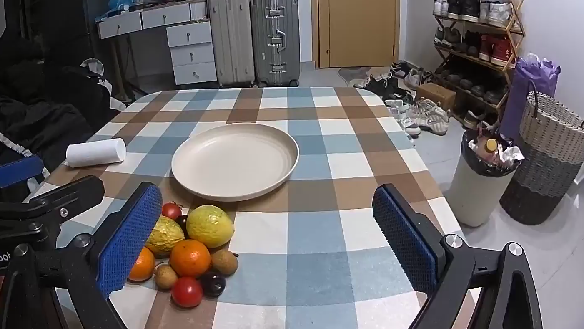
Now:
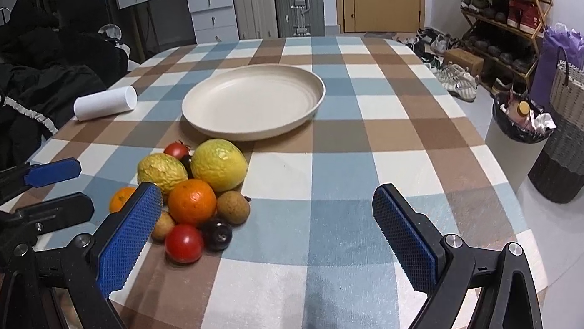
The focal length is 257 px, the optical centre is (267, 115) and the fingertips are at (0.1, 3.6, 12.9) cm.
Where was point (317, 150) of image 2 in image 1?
[291, 209]
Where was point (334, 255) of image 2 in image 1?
[306, 297]
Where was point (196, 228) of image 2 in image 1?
[195, 279]
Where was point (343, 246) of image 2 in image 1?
[313, 290]
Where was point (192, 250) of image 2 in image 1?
[194, 297]
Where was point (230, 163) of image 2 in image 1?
[220, 226]
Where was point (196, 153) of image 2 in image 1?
[190, 216]
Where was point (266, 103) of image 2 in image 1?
[247, 163]
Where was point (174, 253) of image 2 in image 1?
[179, 299]
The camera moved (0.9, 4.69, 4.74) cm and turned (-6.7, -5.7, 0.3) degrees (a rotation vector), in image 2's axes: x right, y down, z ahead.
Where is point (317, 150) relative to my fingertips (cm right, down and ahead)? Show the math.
In image 1: (291, 209)
Lens distortion: too large to triangulate
Depth ≈ 28.7 cm
Right of the camera = (x − centre x) × depth ÷ focal length = (317 − 267) × 28.7 ÷ 257 = 5.6 cm
Down from the camera = (y − centre y) × depth ÷ focal length = (150 − 115) × 28.7 ÷ 257 = 3.9 cm
From the fingertips = (right, down, depth) − fingertips = (5.6, 3.9, 28.7) − (0.1, 3.6, 12.9) = (5.5, 0.3, 15.8) cm
Between the fingers? no
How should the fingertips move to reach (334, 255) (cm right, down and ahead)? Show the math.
In image 1: (306, 297)
Lens distortion: too large to triangulate
Depth ≈ 17.4 cm
Right of the camera ≈ 5.2 cm
Down from the camera ≈ 10.8 cm
From the fingertips = (right, down, depth) − fingertips = (5.2, 10.8, 17.4) − (0.1, 3.6, 12.9) = (5.1, 7.2, 4.5) cm
Between the fingers? no
